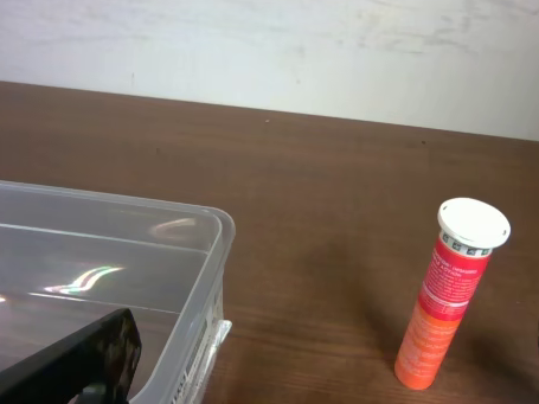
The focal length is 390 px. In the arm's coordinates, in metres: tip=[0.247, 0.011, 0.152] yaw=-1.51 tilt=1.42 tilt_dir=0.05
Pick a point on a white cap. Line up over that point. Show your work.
White cap: pixel (474, 222)
Where the gripper would land: below the image
Gap right in the image ≈ 0.075 m
Gap up in the image ≈ 0.088 m
Image right, in the arm's axes = (cos(yaw), sin(yaw)) = (cos(-1.51), sin(-1.51)) = (0.061, -0.998)
Image up, in the arm's axes = (-sin(yaw), cos(yaw)) = (0.998, 0.061)
Move = gap right * image right + gap up * image up = 0.075 * (0.061, -0.998) + 0.088 * (0.998, 0.061) = (0.092, -0.069) m
New position = tip + move = (0.247, 0.011) + (0.092, -0.069) = (0.339, -0.058) m
Distance to move = sqrt(0.092^2 + (-0.069)^2) = 0.115 m
Lined up before moving (within 0.02 m)? 0.115 >= 0.02, so no
